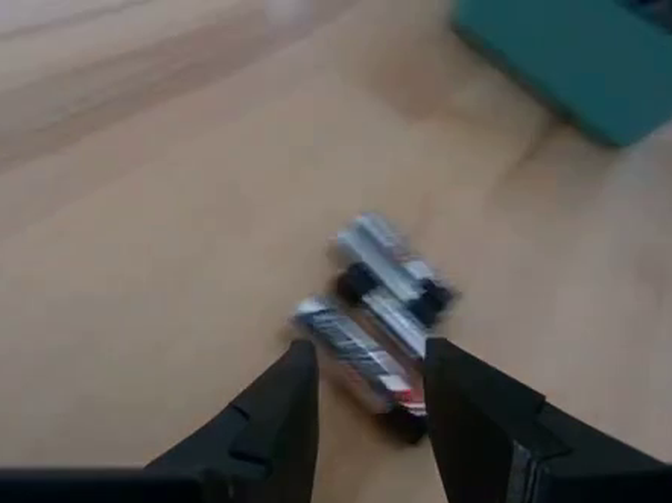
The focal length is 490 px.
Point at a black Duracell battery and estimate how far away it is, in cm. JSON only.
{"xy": [376, 379], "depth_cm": 13.7}
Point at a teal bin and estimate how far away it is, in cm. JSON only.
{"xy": [622, 73], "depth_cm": 24.3}
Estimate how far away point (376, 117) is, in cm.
21.5
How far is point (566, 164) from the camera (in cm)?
25.3
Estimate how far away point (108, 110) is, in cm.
16.5
